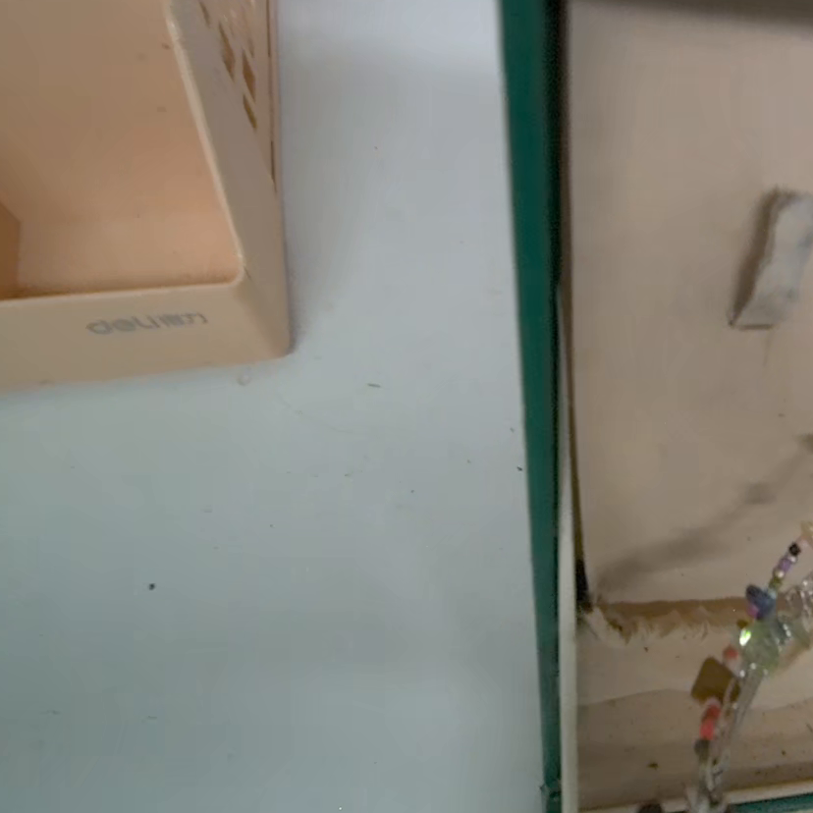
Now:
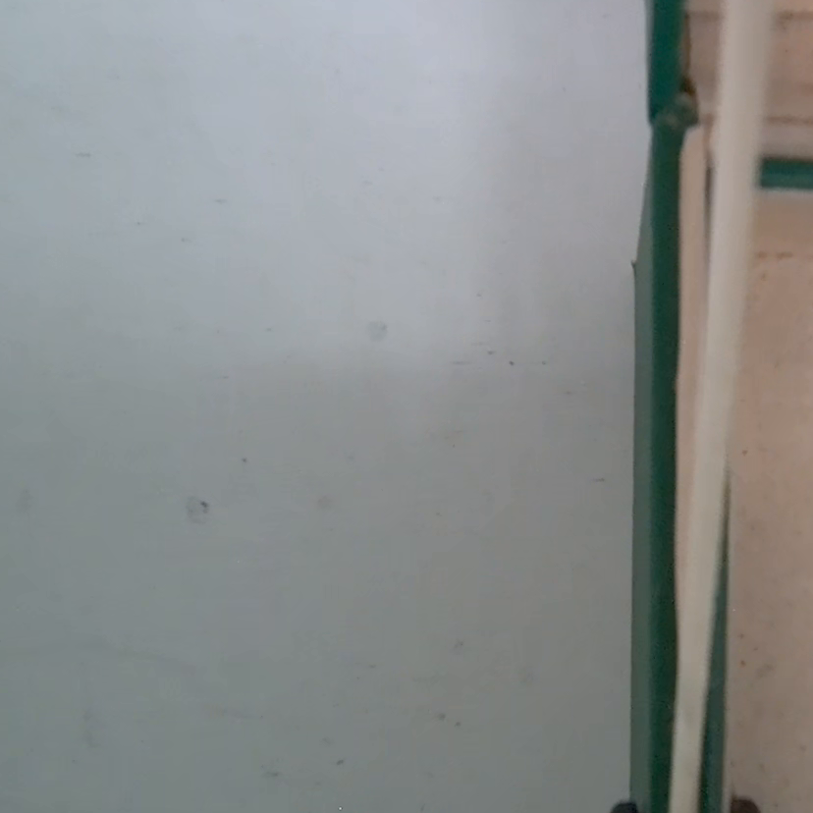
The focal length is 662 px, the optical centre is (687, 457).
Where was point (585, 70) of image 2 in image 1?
[487, 682]
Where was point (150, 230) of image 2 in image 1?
[178, 775]
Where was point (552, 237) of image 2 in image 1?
[443, 795]
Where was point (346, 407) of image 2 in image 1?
out of view
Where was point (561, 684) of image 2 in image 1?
out of view
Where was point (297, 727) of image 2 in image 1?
out of view
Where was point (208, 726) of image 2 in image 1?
out of view
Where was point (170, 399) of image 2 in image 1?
out of view
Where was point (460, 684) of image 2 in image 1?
out of view
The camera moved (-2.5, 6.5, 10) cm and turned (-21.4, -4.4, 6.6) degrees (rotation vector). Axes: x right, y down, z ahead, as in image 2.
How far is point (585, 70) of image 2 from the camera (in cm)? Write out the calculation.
In image 1: (487, 682)
Lens distortion: small, but non-square pixels can throw off triangulation
Estimated depth ≈ 13.6 cm
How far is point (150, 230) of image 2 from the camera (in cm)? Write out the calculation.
In image 1: (178, 775)
Lens distortion: small, but non-square pixels can throw off triangulation
Estimated depth ≈ 12.6 cm
